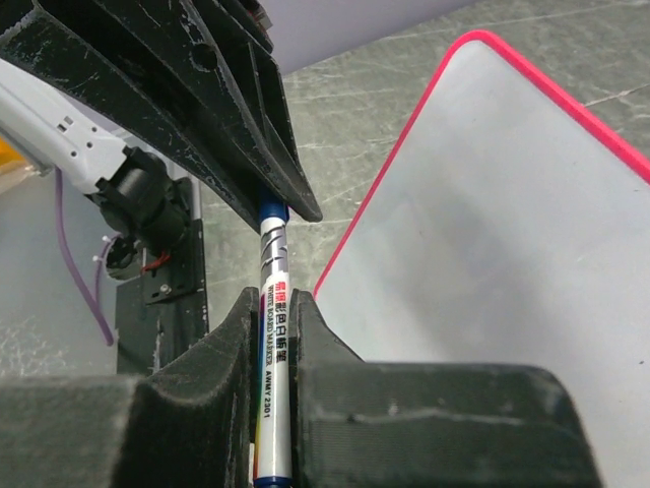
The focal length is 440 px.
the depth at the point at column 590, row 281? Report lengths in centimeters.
21.1 cm.
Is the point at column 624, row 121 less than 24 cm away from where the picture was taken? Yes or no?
No.
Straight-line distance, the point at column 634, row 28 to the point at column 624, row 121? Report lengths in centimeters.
17.0 cm.
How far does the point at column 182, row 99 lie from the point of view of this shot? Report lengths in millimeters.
151 mm.
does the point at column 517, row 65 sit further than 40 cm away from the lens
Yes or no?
No.
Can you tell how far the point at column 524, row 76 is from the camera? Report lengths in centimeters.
24.2 cm.
